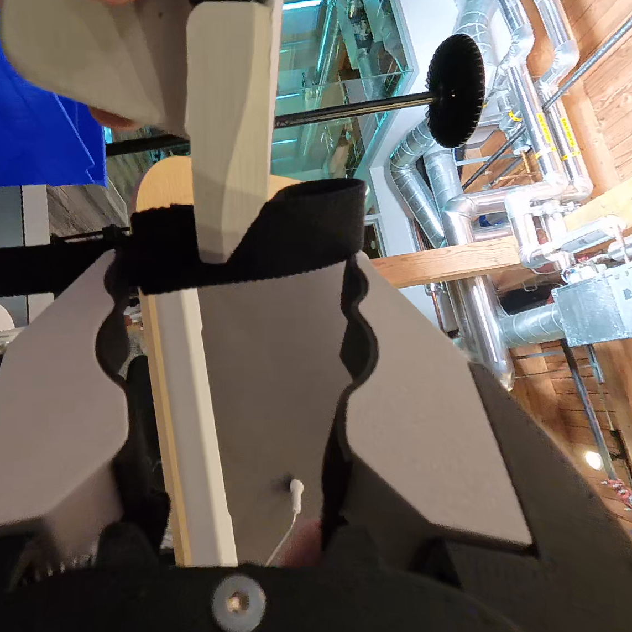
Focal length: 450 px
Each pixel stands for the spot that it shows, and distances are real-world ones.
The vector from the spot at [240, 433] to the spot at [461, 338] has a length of 326cm.
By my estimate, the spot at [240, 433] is 29cm from the camera.
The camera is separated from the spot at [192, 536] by 25cm.
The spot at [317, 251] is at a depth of 11cm.
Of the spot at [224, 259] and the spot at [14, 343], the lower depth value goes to the spot at [14, 343].
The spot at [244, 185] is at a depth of 10cm.
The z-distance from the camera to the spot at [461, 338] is 339cm.
